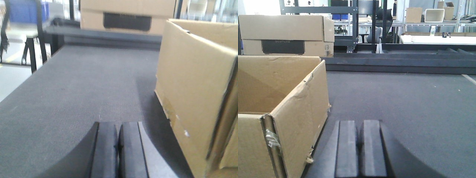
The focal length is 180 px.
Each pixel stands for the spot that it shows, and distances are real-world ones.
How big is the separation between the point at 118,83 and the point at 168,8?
60.7 cm

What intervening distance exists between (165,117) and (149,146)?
1.221 feet

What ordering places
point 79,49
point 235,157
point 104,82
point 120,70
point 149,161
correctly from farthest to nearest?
1. point 79,49
2. point 120,70
3. point 104,82
4. point 235,157
5. point 149,161

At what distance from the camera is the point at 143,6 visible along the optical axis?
0.969m

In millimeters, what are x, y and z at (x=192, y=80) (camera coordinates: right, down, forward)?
(123, -1, 291)

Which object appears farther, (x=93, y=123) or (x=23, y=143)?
(x=93, y=123)

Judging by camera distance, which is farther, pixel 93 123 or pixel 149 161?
pixel 93 123

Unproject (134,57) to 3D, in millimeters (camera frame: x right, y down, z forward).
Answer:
(94, -109, 863)

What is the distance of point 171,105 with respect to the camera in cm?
39.1

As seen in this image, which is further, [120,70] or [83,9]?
[83,9]

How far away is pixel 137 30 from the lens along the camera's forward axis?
1023 millimetres

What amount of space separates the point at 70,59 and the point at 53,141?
499 mm

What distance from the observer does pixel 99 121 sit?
403 millimetres

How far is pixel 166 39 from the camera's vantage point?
45.0cm

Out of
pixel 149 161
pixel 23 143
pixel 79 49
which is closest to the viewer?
pixel 149 161

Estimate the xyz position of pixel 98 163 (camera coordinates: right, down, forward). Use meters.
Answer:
(-0.006, 0.031, 0.070)

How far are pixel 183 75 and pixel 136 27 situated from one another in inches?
29.24

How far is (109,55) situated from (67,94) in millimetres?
420

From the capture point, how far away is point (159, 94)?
500 millimetres

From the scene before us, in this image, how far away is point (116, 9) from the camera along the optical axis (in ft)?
3.196

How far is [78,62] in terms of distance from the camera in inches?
29.66

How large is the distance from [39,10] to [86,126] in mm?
1224

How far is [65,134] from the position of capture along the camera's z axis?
1.171 feet
